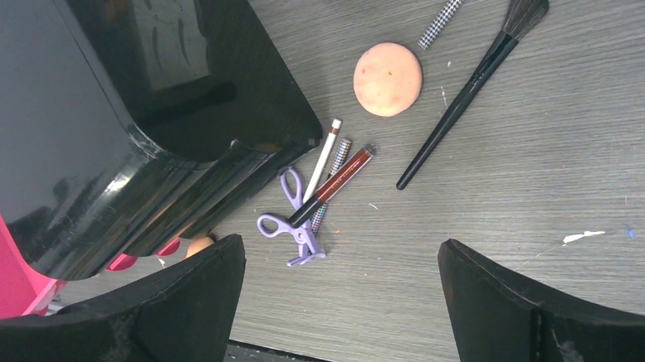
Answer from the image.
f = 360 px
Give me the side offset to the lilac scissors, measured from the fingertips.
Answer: Left by 3.5 cm.
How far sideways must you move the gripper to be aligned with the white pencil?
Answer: Left by 1.2 cm.
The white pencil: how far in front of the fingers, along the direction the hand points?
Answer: About 18.1 cm.
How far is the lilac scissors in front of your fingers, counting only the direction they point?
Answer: About 11.7 cm.
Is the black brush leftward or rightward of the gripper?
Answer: Right.
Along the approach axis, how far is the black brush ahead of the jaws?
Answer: About 17.4 cm.
